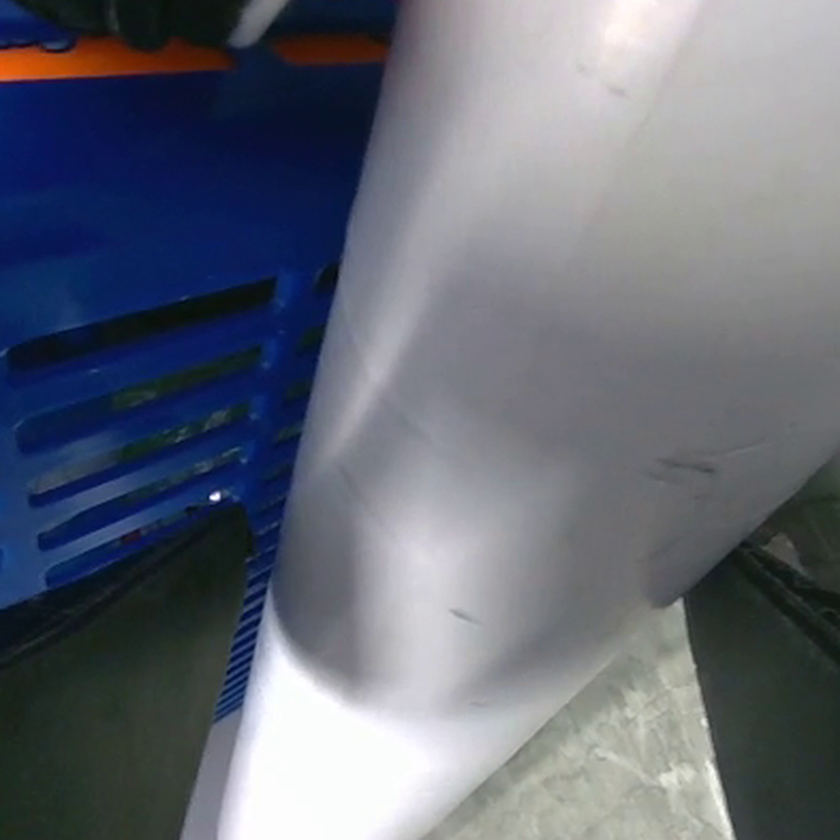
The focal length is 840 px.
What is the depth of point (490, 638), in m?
0.112
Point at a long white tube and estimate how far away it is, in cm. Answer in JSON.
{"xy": [706, 172], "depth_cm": 6.4}
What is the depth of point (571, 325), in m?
0.075
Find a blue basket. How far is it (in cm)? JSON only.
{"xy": [80, 238], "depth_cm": 9.3}
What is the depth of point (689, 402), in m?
0.079
